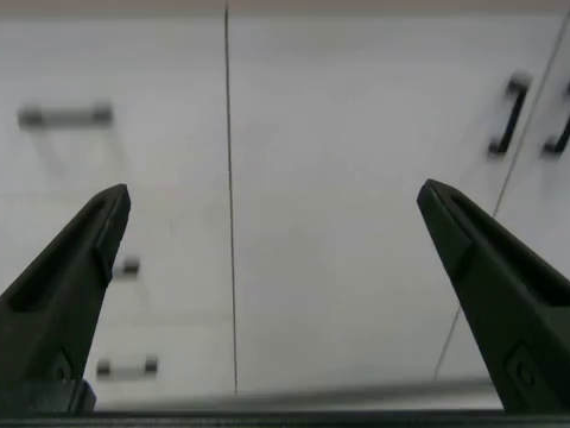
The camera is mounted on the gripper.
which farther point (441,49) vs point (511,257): point (441,49)
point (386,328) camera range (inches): 27
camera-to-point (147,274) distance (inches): 22
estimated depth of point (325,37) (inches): 17
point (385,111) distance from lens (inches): 20
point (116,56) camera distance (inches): 16
